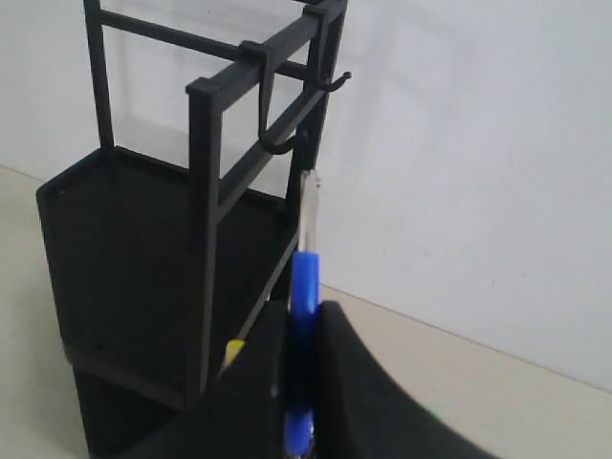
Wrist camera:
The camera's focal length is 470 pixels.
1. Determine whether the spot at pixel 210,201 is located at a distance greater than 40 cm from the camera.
No
